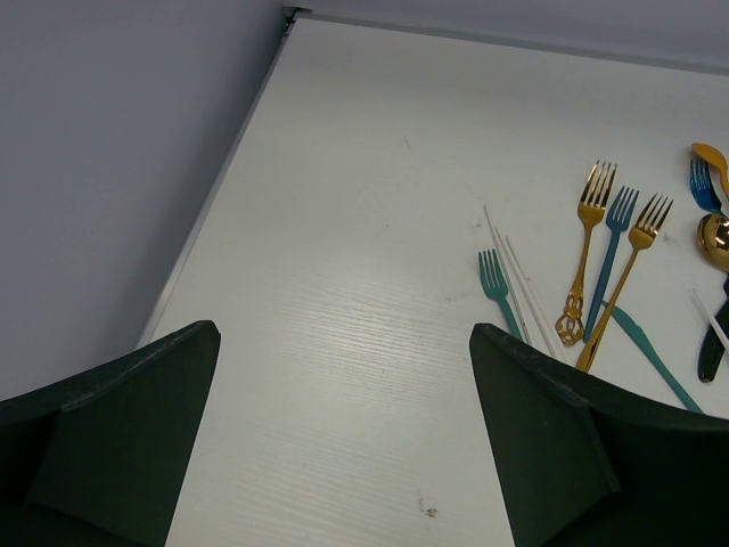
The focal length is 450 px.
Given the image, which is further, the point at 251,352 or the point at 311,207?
the point at 311,207

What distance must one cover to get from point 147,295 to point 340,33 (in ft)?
1.395

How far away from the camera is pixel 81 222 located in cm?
37.5

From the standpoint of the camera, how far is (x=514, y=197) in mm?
474

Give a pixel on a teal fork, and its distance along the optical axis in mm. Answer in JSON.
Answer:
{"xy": [497, 291], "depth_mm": 429}

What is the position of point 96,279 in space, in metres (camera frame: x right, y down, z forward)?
(-0.242, -0.001, 0.405)

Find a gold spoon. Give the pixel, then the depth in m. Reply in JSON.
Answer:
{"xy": [715, 237], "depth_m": 0.425}

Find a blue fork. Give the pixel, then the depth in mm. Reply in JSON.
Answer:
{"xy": [607, 262], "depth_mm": 435}

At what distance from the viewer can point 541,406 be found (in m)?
0.093

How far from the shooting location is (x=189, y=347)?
12.7cm

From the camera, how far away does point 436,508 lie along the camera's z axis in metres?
0.352

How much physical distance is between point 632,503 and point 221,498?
0.366 meters

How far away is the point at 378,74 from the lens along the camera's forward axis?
0.564m

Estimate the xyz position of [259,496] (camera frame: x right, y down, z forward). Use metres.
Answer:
(-0.082, 0.176, 0.362)

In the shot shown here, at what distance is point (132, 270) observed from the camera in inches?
17.70

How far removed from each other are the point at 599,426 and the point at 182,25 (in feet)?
1.687

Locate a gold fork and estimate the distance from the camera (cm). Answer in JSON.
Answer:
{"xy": [587, 245], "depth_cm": 44.4}

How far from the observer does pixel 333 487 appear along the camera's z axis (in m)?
0.362

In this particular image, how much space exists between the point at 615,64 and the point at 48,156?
62.4cm

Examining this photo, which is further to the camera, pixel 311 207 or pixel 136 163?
pixel 311 207

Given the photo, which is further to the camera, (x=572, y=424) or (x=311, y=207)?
(x=311, y=207)
